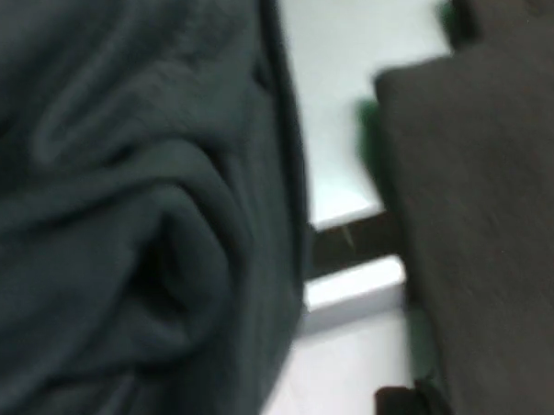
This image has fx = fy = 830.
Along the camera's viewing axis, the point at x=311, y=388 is 15 centimetres out.
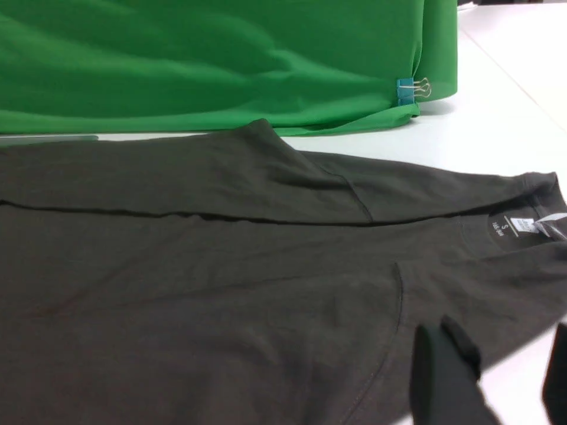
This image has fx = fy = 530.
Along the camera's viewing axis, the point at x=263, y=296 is 39 centimetres out.
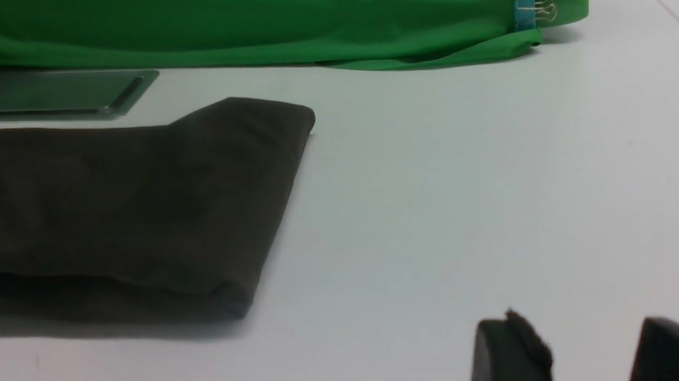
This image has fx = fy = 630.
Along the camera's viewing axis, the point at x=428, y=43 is 63 centimetres out.
